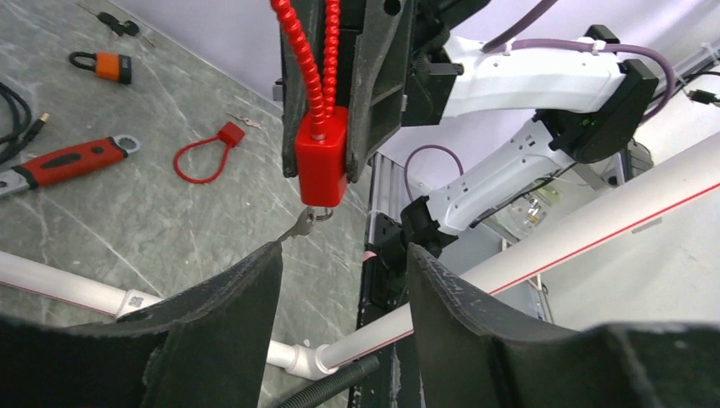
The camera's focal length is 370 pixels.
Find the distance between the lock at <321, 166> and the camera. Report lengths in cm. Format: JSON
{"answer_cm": 14.0}
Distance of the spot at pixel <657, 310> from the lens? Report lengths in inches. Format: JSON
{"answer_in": 60.9}
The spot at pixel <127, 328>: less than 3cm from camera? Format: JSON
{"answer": false}
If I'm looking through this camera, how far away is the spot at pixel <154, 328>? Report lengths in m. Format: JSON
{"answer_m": 0.063}
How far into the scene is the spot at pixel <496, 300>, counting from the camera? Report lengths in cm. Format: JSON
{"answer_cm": 8.9}
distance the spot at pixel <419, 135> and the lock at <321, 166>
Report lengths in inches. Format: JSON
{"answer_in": 27.9}
